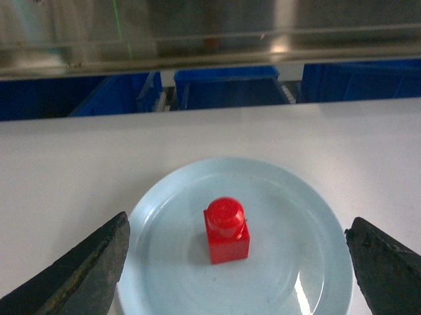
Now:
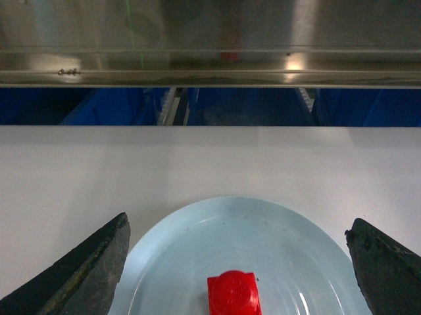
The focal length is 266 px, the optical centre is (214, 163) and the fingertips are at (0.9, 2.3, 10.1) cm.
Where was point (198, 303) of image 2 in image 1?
[197, 241]
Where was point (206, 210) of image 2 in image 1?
[200, 169]
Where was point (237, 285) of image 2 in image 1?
[227, 204]
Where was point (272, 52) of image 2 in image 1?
[251, 36]
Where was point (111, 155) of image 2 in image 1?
[113, 138]
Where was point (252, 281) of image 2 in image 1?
[239, 205]
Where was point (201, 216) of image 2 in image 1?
[196, 175]
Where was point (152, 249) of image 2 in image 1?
[156, 203]
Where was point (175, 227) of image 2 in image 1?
[174, 185]
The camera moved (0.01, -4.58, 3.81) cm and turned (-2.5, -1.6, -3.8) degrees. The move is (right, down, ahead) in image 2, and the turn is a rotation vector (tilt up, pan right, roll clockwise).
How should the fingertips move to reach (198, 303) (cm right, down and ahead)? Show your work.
Match in image 1: (197, 241)
Lens distortion: small
With the camera's turn undone = (197, 241) rotated by (2.5, 1.6, 3.8) degrees = (200, 227)
Shift in y = 227 - 303 = -76 px
Pixels from centre = 227 - 163 = 64 px
Depth = (focal length · move down - pixels from centre · move ahead) / shift = (266 · (-4.58) - 64 · 3.81) / (-76) = (-1218.28 - 243.84) / (-76) = -1462.12 / (-76) = 19.2 cm
Right of the camera = (x - centre x) · depth / focal length = (198 - 214) · 19.2 / 266 = -1.2 cm
Down from the camera = (y - centre y) · depth / focal length = (303 - 163) · 19.2 / 266 = 10.1 cm
From the fingertips = (right, down, depth) - fingertips = (-1.2, 10.1, 19.2) - (0.9, 2.3, 10.1) = (-2.1, 7.8, 9.1) cm
Between the fingers? no
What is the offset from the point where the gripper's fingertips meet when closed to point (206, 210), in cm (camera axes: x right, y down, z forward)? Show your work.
Match in image 1: (200, 169)
Lens distortion: small
With the camera's turn undone = (200, 169) rotated by (2.5, 1.6, 3.8) degrees = (207, 157)
Shift in y = 157 - 210 = -53 px
Pixels from centre = 157 - 163 = -6 px
Depth = (focal length · move down - pixels from centre · move ahead) / shift = (266 · (-4.58) - (-6) · 3.81) / (-53) = (-1218.28 - (-22.86)) / (-53) = -1195.42 / (-53) = 22.6 cm
Right of the camera = (x - centre x) · depth / focal length = (206 - 214) · 22.6 / 266 = -0.7 cm
Down from the camera = (y - centre y) · depth / focal length = (210 - 163) · 22.6 / 266 = 4.0 cm
From the fingertips = (right, down, depth) - fingertips = (-0.7, 4.0, 22.6) - (0.9, 2.3, 10.1) = (-1.6, 1.7, 12.5) cm
Between the fingers? no
